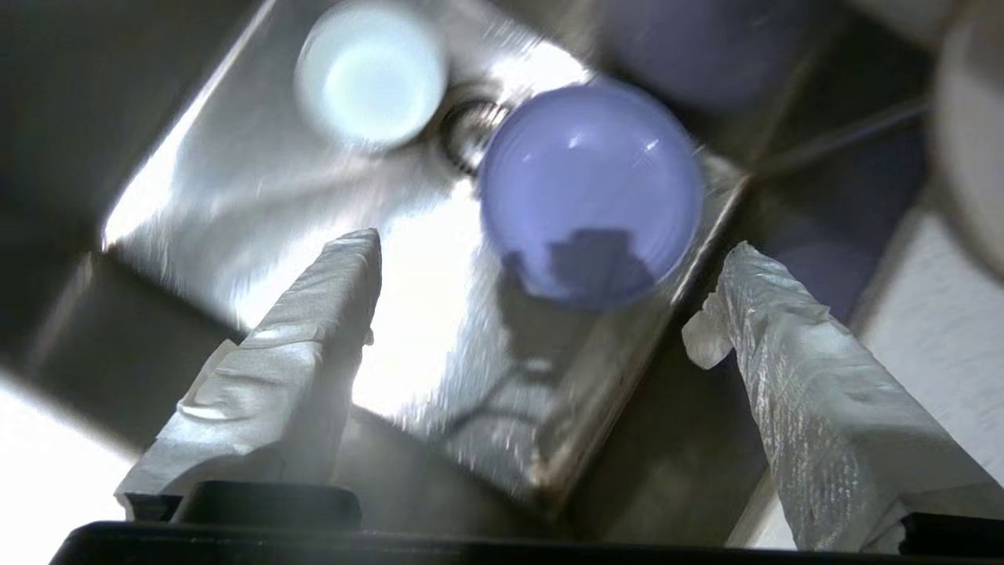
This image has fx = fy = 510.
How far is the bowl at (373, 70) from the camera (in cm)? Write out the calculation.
True size ~ 12.0 cm
Edge pixels: (303, 45), (442, 96)
Apparent size = sqrt((442 - 303)**2 + (96 - 45)**2) = 148 px
Distance from the camera = focal length * true size / apparent size = 510 * 12.0 / 148 = 41.4 cm
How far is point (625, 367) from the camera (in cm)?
46.4
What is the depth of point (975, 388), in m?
0.269
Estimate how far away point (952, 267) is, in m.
0.275
